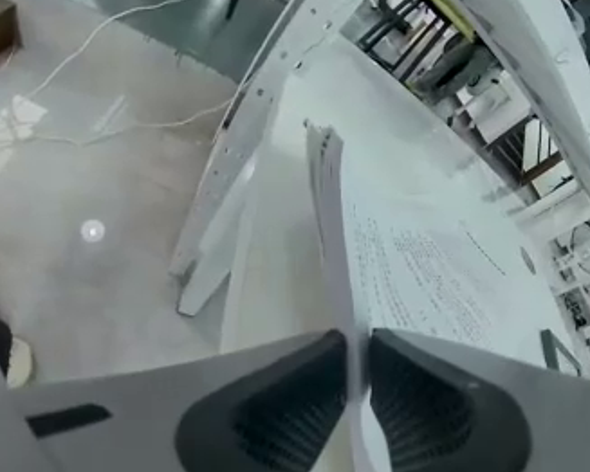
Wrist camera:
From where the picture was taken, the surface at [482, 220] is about 36 cm away.
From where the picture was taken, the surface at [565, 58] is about 20 cm away.
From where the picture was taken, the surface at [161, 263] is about 80 cm away.
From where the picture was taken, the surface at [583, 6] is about 21 cm away.
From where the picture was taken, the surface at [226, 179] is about 46 cm away.
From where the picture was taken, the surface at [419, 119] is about 80 cm away.
